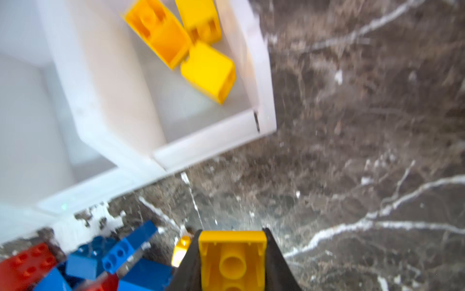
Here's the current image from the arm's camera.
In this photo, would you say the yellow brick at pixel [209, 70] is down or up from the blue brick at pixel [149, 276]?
up
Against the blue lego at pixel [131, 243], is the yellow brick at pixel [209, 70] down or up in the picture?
up
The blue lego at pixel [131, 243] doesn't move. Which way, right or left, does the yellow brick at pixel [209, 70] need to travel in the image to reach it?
left
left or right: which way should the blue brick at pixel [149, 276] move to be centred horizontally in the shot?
right
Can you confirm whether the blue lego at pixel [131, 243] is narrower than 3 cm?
yes
